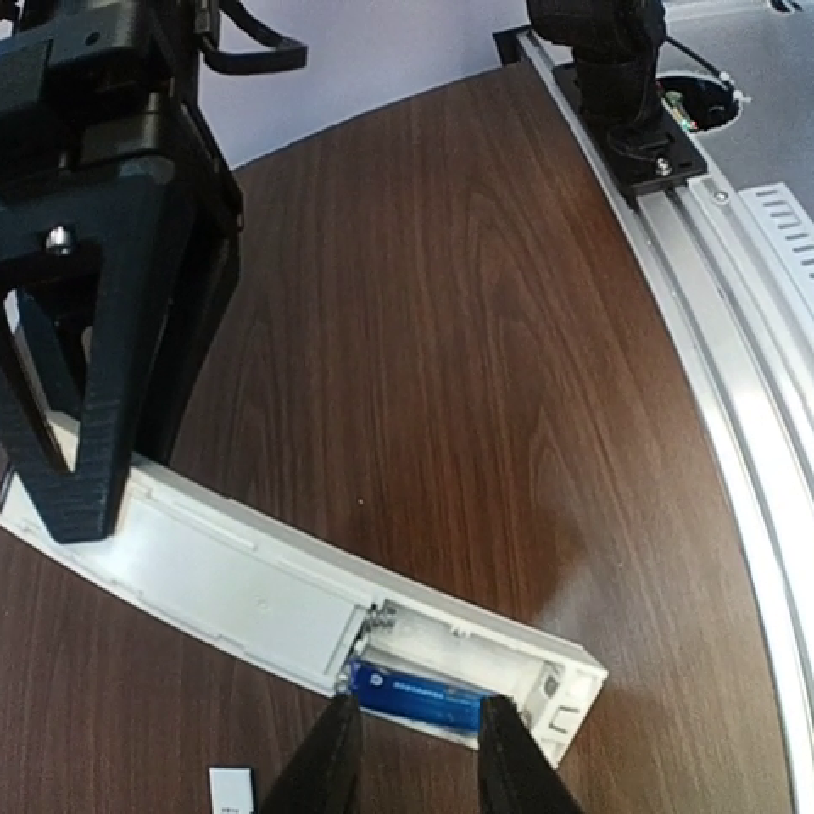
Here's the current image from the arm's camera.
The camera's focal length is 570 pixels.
1. The white remote control stays where it is. Does the blue battery need to move up or down in the image to get there? Answer in JSON.
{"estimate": "up"}
2. The white remote control is fixed in place; which horizontal direction should the blue battery be shifted to reach it? Answer in JSON.
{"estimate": "left"}
